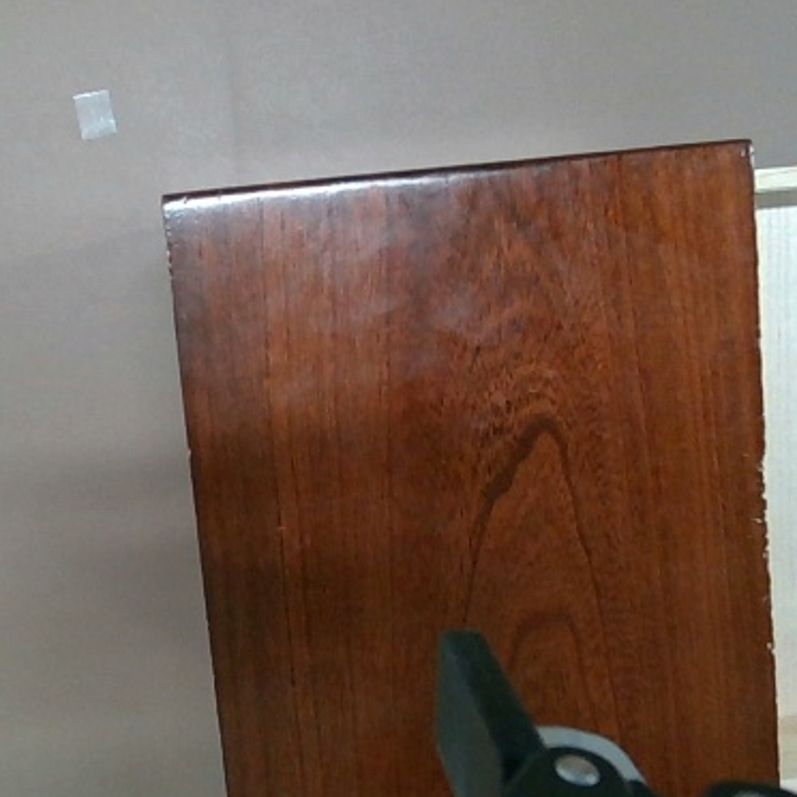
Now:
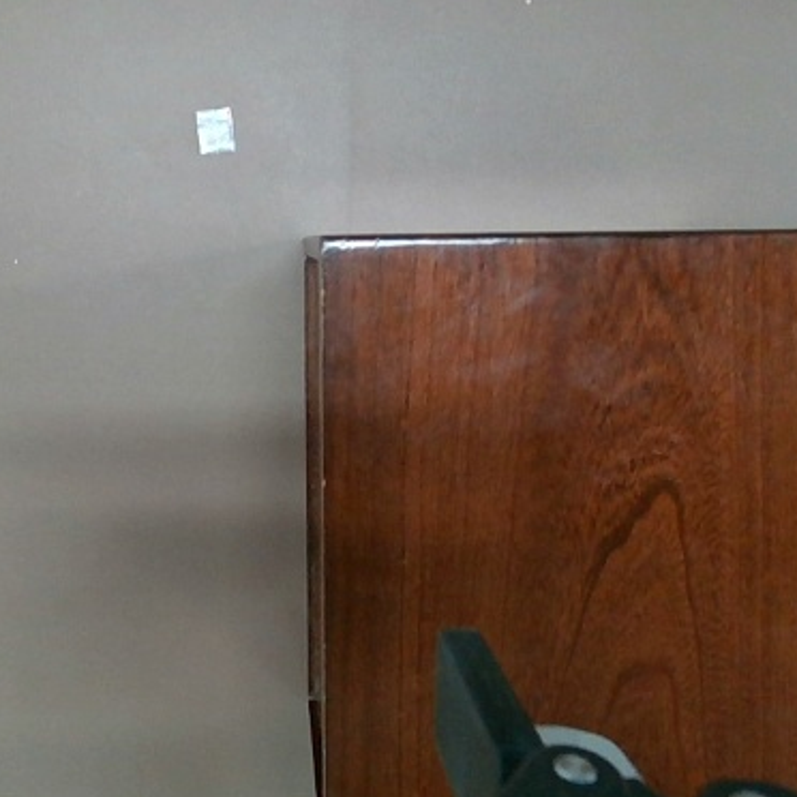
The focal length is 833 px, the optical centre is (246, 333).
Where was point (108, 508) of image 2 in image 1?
[21, 511]
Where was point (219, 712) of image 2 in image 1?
[156, 712]
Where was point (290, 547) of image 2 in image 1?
hidden
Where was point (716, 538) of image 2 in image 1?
[603, 475]
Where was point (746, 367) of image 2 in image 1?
[615, 294]
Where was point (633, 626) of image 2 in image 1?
[526, 575]
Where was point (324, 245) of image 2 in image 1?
[166, 204]
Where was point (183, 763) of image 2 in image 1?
[123, 769]
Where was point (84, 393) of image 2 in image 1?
out of view
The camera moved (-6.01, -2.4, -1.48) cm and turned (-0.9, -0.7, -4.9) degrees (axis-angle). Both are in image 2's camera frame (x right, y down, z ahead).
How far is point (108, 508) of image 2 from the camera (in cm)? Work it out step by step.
Same point in image 1: (21, 511)
Lens distortion: small
Corrected for the turn = (21, 511) rotated by (0.9, 0.7, 4.9) degrees = (19, 478)
Shift in x = 19 - 108 = -89 px
Pixels from centre = 19 - 246 = -227 px
Depth = (focal length * move right - pixels from centre * move ahead) / shift = (833 * (-6.01) - (-227) * (-1.48)) / (-89) = (-5006.33 - 335.96) / (-89) = -5342.29 / (-89) = 60.0 cm
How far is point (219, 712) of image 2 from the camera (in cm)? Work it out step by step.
Same point in image 1: (156, 712)
Lens distortion: small
Corrected for the turn = (156, 712) rotated by (0.9, 0.7, 4.9) degrees = (136, 687)
Shift in x = 136 - 219 = -83 px
Pixels from centre = 136 - 246 = -110 px
Depth = (focal length * move right - pixels from centre * move ahead) / shift = (833 * (-6.01) - (-110) * (-1.48)) / (-83) = (-5006.33 - 162.8) / (-83) = -5169.13 / (-83) = 62.3 cm
